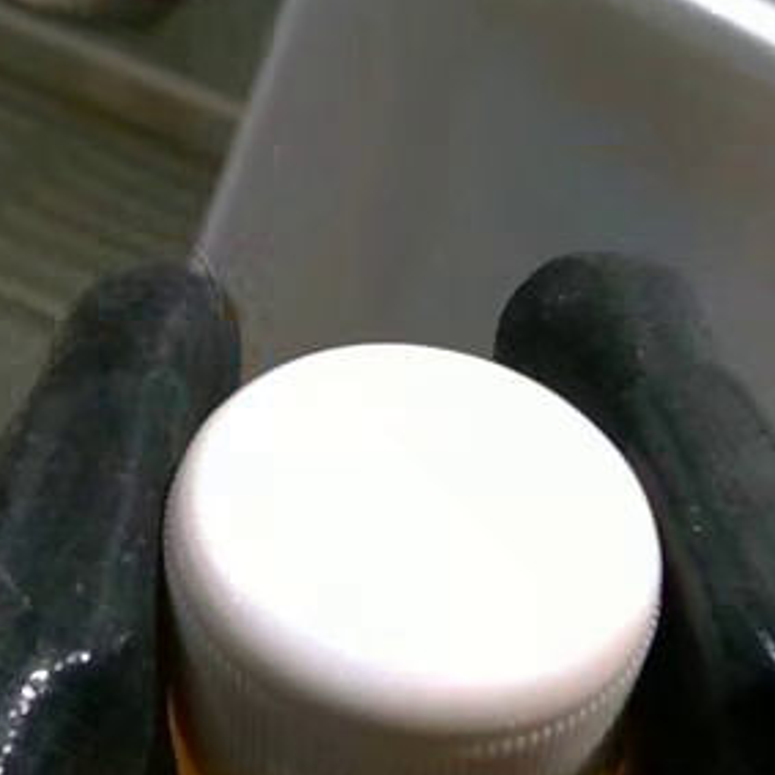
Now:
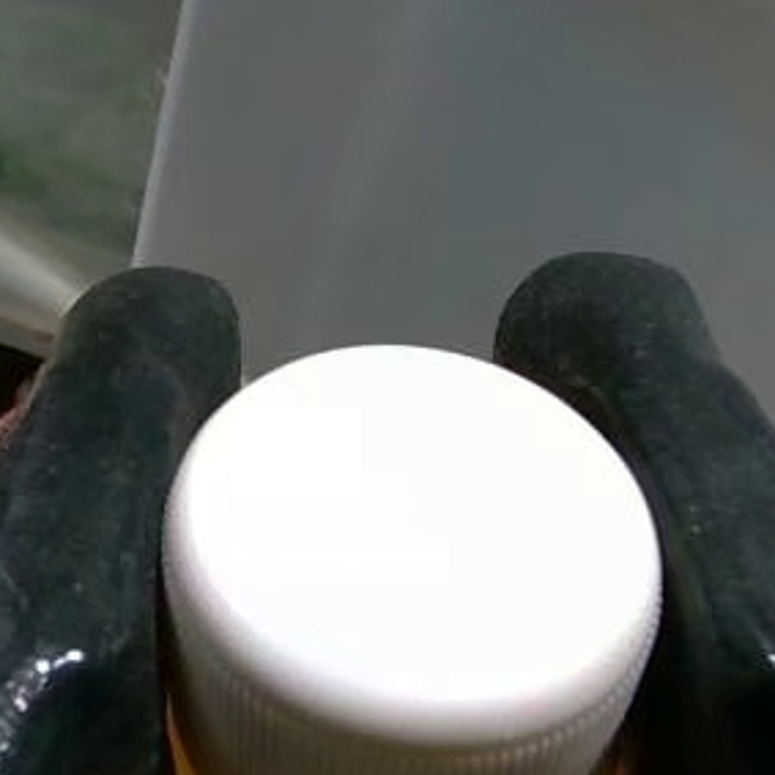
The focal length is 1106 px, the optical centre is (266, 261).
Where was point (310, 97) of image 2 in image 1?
hidden
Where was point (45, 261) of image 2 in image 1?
out of view
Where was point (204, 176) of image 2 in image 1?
hidden
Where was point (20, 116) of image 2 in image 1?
out of view
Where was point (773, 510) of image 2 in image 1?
on the gripper
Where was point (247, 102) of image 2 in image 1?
hidden
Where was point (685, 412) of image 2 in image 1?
on the gripper
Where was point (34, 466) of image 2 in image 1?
on the gripper
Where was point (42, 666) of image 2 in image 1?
on the gripper
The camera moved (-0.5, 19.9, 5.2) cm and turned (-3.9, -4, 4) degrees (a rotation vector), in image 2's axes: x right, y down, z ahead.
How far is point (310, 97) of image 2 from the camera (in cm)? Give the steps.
Same point in image 1: hidden, so can't triangulate
Estimated depth ≈ 37.0 cm
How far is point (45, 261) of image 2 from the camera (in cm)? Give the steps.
Same point in image 1: out of view, so can't triangulate
Estimated depth ≈ 69.9 cm
